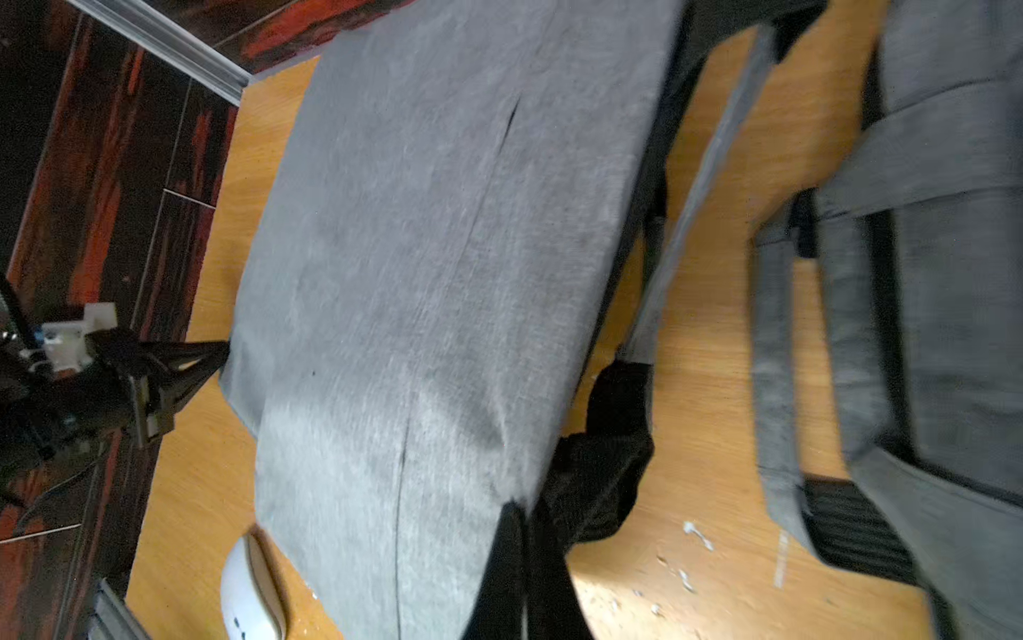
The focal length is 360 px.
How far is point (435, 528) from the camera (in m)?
0.105
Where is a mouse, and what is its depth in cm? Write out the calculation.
Pixel: (250, 587)
Opposite edges: (220, 584), (280, 581)
Apparent span = √((280 - 220)² + (584 - 581)²) = 60 px
True span ≈ 5.7 cm
Distance = focal length · true span / apparent span = 360 · 5.7 / 60 = 34.2 cm
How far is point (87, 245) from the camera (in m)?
0.492
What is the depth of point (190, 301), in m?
0.587
